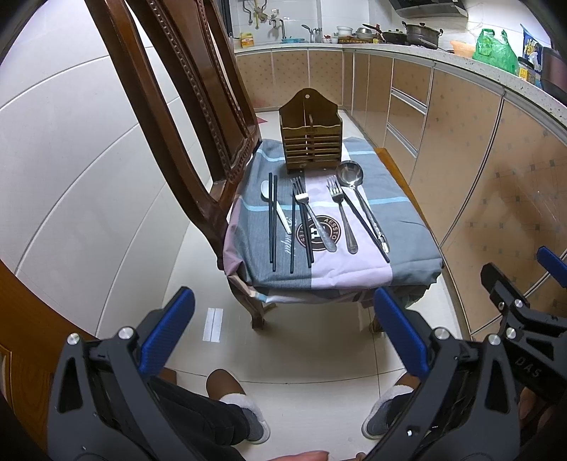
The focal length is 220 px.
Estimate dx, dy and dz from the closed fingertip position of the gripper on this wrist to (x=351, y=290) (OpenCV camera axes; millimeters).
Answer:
(109, 71, 198)

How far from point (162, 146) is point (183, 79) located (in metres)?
0.142

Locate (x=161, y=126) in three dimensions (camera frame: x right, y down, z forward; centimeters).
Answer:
(-14.5, -11.7, 20.9)

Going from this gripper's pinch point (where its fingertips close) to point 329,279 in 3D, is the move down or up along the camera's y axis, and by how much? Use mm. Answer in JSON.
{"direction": "down", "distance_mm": 51}

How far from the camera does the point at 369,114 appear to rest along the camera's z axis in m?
1.431

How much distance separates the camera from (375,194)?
1.474 feet

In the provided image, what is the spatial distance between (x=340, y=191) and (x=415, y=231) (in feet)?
0.607

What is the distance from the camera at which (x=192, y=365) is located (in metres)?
0.591

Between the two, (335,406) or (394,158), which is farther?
(394,158)

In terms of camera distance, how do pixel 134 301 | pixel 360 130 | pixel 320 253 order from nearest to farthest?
pixel 320 253 < pixel 134 301 < pixel 360 130

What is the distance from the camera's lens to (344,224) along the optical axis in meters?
0.397

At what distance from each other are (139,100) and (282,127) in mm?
329

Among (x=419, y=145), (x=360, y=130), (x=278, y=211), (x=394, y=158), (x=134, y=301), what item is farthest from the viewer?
(x=360, y=130)

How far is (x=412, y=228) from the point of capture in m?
0.362

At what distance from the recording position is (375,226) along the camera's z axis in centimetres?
38.3

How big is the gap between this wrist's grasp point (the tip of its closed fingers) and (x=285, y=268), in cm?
22.5

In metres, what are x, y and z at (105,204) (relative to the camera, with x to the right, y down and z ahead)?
(-0.527, -0.061, 0.482)

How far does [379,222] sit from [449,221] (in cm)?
56.5

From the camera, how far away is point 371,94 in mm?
1309

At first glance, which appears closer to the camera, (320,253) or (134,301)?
(320,253)

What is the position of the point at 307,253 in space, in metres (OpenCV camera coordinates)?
(0.039, 0.048, 0.366)

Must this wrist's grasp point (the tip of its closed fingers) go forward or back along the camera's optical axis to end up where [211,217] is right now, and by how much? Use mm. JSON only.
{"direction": "forward", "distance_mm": 182}

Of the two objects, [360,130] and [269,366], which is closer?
[269,366]

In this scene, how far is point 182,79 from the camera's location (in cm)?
26.1

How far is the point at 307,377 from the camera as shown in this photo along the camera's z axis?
0.554 m

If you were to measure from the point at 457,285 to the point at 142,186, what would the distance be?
1.254 metres

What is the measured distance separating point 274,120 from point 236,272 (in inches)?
80.47
